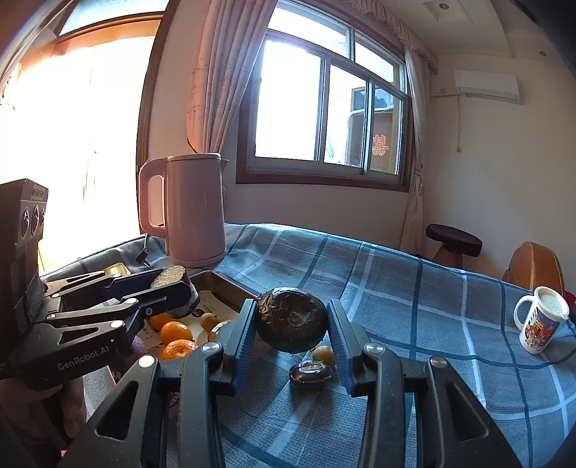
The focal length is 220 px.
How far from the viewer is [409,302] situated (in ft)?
1.099

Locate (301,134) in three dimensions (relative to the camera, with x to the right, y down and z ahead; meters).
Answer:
(0.076, -0.776, 1.365)

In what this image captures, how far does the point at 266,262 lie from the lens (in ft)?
1.466

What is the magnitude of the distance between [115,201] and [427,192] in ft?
9.169

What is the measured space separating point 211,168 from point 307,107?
1250 millimetres

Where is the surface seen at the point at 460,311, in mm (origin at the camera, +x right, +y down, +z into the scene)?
(307, 115, 300)

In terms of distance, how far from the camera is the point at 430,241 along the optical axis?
2054 millimetres

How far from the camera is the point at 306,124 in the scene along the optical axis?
1352mm

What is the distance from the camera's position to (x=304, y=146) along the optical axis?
1409mm

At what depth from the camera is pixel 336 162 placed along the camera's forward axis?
1.617 metres

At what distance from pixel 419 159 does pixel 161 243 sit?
236.4 centimetres

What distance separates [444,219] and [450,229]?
1.075 feet

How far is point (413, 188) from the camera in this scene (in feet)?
6.662

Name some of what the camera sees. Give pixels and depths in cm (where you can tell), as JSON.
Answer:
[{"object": "blue checked cloth", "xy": [413, 305], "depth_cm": 32.9}, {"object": "small tan fruit", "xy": [323, 355], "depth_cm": 21.9}, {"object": "printed mug", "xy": [539, 321]}, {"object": "tray", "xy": [222, 279], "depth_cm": 30.9}, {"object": "dark round wrinkled fruit", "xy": [292, 324], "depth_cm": 10.4}]

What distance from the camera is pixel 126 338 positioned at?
0.081 meters

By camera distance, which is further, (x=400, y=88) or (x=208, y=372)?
(x=400, y=88)

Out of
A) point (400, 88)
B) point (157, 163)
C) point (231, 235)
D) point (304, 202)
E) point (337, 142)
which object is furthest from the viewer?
point (400, 88)

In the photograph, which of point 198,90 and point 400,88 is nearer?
point 198,90
